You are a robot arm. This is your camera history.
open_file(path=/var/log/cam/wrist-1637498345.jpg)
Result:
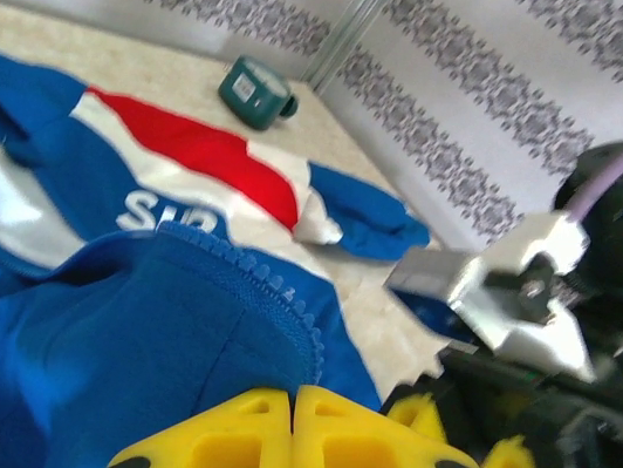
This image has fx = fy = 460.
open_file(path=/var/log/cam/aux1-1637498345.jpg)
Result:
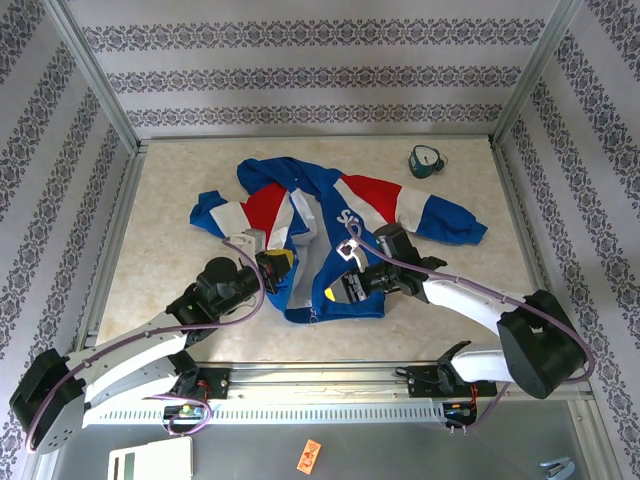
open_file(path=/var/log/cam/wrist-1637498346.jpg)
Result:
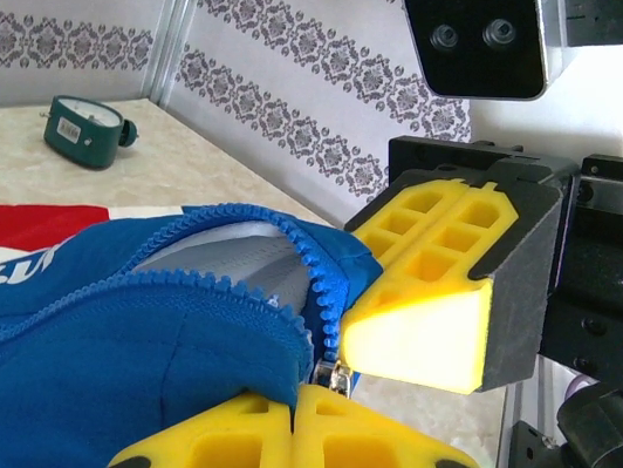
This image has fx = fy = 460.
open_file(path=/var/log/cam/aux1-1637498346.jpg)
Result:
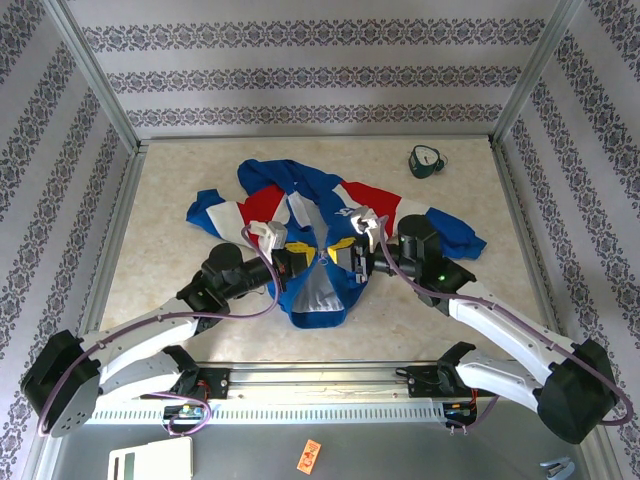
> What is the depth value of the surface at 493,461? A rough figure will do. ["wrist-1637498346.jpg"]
Roughly 449 mm.
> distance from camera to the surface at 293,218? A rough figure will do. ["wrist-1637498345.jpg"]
The surface at 293,218 sits about 443 mm away.
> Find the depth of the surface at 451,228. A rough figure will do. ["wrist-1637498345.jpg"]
767 mm or so.
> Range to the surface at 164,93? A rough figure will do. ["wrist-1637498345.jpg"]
Depth: 533 mm.
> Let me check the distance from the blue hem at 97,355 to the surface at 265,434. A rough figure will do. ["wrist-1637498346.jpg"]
Just about 40 mm.
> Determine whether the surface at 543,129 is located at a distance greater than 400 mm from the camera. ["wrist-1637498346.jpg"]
nope
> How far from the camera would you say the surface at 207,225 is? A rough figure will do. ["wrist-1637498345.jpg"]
Depth: 362 mm.
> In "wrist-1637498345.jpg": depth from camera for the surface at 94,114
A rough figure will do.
Maybe 380 mm.
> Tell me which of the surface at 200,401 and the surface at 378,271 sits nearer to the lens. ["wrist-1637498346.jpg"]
The surface at 200,401 sits closer.
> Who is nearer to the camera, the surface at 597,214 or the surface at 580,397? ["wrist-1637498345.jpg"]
The surface at 580,397, it seems.
